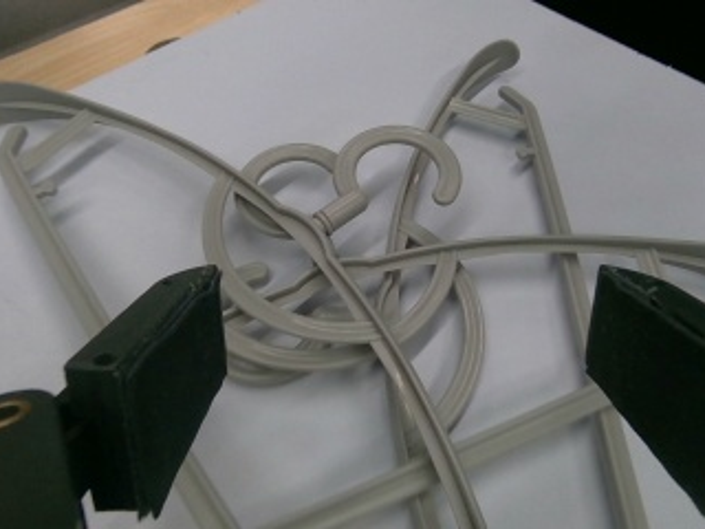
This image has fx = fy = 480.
> How far away does point (677, 131) sit from the point where this was shot? Tell me briefly.
That's 31.9cm.
> Guess how far point (421, 42) is from the lens. Tell me briefly.
I'd estimate 36.2cm.
> Find out if point (521, 463) is farther than 40cm from the camera
no
> What's the distance from my viewpoint to point (406, 29)? Tell me briefly.
Roughly 37.0cm from the viewpoint.
> Work out whether point (256, 307) or point (659, 247) is the more distant one. Tell me briefly.
Point (659, 247), by depth.
> What's the distance between point (521, 463) and point (659, 247)? Tell me briefly.
It comes to 13.8cm.
> Checking: how far is point (375, 241) from my camera right now? Tell me briefly.
Approximately 26.1cm.
